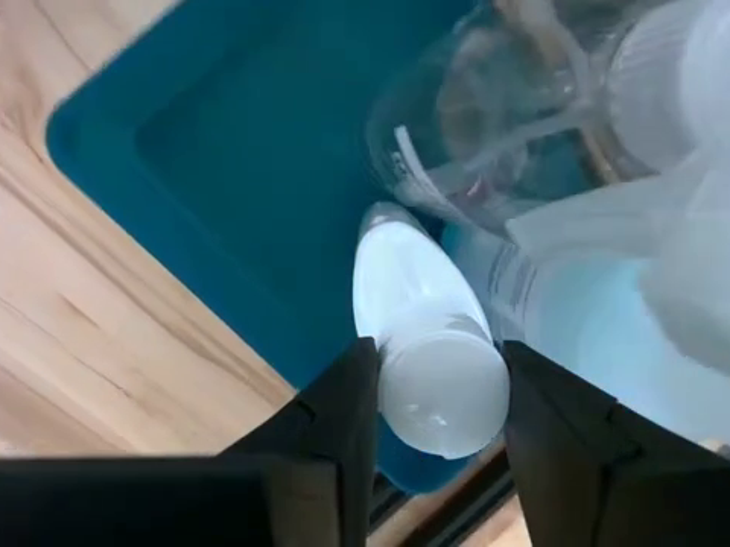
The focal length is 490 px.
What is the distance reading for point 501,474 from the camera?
338mm

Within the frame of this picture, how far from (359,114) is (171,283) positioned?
0.14m

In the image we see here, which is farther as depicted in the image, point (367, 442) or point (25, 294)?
point (25, 294)

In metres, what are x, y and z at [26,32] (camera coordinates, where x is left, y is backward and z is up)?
(0.167, -0.254, 0.119)

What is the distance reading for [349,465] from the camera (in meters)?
0.07

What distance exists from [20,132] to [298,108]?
0.14m

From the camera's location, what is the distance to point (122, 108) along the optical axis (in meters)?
0.24

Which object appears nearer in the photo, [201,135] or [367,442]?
[367,442]

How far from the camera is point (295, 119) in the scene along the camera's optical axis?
0.913 ft

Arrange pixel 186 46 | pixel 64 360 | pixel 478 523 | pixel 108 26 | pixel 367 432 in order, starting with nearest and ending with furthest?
pixel 367 432 → pixel 186 46 → pixel 108 26 → pixel 64 360 → pixel 478 523

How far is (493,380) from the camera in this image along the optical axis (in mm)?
91

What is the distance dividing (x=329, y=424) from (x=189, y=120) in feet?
0.80

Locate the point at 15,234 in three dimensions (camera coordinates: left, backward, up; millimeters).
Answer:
(186, -273, 21)

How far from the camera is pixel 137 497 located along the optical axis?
3.5 cm

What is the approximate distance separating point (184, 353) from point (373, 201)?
0.474ft

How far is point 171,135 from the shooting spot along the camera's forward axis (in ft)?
0.89

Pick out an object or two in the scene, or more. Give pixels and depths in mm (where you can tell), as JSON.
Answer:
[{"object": "clear spray bottle", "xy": [508, 113]}, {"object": "small white bottle", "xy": [425, 351], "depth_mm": 91}]

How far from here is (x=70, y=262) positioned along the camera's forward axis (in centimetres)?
28.0
